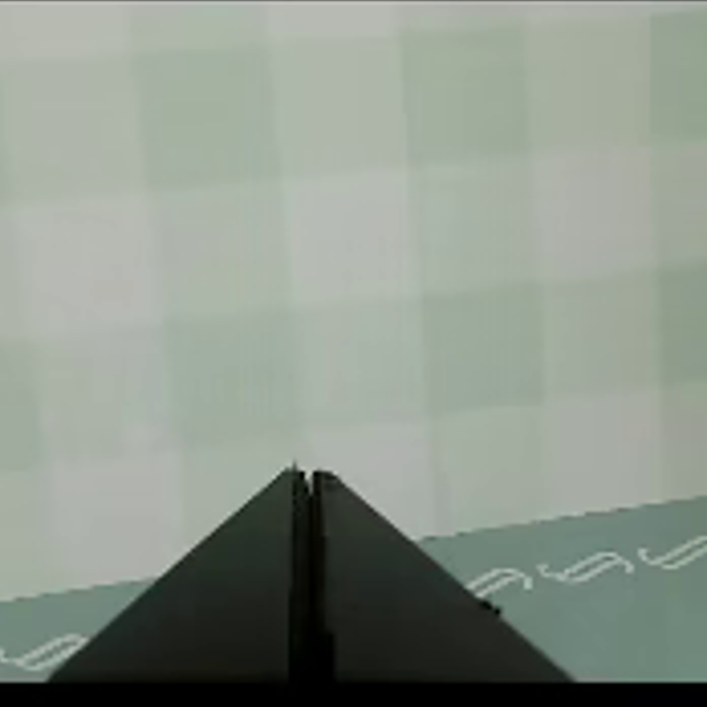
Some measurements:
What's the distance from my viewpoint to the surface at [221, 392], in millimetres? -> It's about 298 millimetres away.
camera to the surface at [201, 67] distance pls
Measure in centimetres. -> About 28.3 centimetres.
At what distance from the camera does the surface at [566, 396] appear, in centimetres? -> 31.7 centimetres.
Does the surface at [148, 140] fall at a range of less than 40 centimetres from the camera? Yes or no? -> yes
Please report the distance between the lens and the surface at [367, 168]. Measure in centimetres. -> Close to 29.6 centimetres.
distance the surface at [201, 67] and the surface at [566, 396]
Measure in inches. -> Looks like 6.0 inches.
